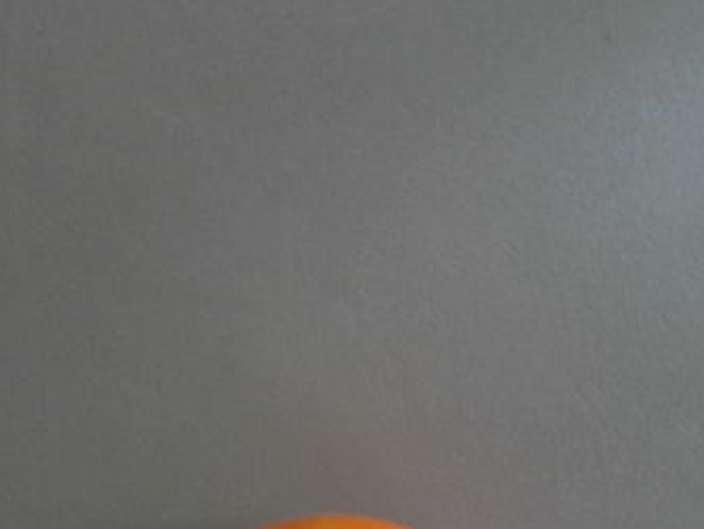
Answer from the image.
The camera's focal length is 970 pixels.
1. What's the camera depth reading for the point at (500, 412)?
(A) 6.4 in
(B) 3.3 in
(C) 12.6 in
A
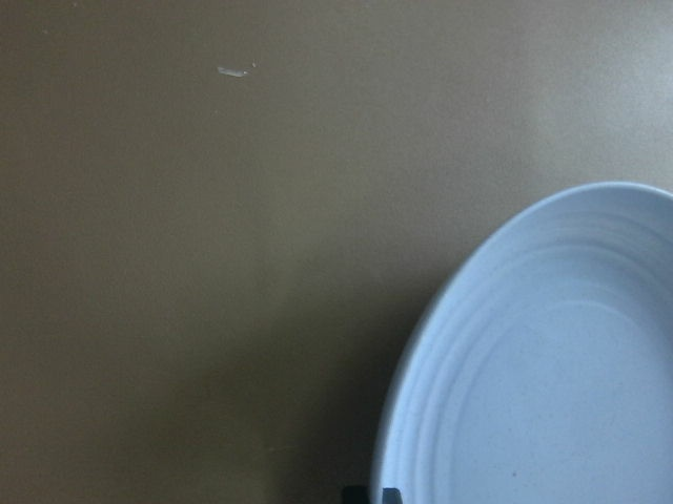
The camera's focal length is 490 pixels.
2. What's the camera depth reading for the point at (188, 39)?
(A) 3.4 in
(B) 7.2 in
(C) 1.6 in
B
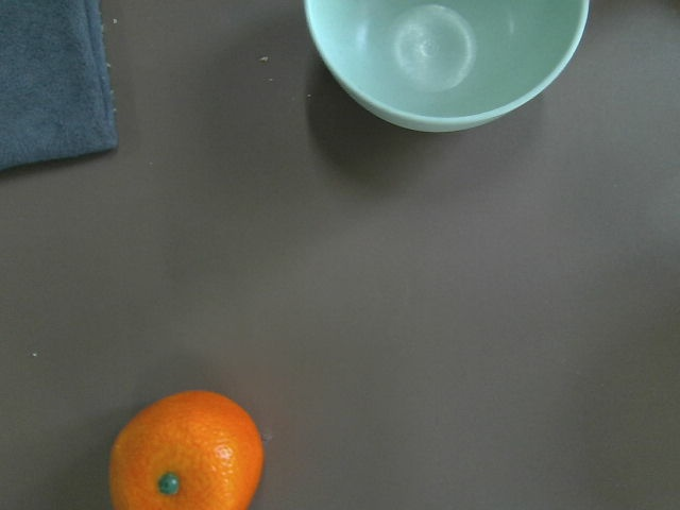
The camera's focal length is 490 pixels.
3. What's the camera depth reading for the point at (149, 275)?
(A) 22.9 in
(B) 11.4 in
B
